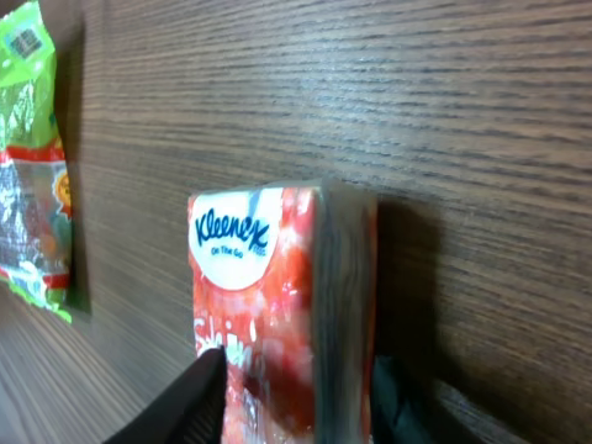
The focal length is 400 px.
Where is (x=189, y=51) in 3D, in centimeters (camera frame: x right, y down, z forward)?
(-4.3, -6.9, 16.0)

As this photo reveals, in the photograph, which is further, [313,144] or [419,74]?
[313,144]

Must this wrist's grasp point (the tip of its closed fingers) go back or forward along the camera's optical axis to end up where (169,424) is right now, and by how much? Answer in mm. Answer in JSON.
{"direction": "back", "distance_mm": 35}

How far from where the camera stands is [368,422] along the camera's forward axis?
9.7cm

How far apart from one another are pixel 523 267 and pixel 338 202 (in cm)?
4.2

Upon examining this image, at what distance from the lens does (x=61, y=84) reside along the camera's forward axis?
24.7 centimetres

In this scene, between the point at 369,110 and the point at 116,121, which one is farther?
the point at 116,121

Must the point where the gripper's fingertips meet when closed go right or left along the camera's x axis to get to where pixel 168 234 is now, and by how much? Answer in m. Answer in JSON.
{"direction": "left", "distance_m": 0.056}

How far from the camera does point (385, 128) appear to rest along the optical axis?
4.15 inches

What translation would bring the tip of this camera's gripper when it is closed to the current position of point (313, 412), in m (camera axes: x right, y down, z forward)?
(0.003, 0.005, -0.011)

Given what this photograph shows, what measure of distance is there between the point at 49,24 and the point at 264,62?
8.11 inches

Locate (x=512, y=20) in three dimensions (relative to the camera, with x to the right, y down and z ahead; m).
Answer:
(0.046, -0.043, 0.085)

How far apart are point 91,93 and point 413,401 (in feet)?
0.741

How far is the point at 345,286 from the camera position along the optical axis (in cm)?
9.1

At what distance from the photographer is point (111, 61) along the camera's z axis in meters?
0.203

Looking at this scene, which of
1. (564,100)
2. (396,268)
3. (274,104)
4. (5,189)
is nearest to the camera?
(564,100)

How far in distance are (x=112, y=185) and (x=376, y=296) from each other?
0.515 feet

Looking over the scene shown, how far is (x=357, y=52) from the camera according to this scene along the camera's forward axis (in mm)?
110

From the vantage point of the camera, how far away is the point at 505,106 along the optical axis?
0.086 m

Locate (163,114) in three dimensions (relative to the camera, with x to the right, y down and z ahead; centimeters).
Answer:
(-5.8, -4.7, 17.4)

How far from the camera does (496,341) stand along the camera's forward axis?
9.0cm

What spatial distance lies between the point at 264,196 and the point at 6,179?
222 mm

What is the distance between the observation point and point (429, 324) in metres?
0.100

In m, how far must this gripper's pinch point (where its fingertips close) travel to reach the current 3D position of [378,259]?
0.036

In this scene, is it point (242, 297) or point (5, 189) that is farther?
point (5, 189)

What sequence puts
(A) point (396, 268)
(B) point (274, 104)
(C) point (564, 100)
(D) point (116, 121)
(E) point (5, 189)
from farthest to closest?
(E) point (5, 189)
(D) point (116, 121)
(B) point (274, 104)
(A) point (396, 268)
(C) point (564, 100)

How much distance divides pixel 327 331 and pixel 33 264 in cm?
20.8
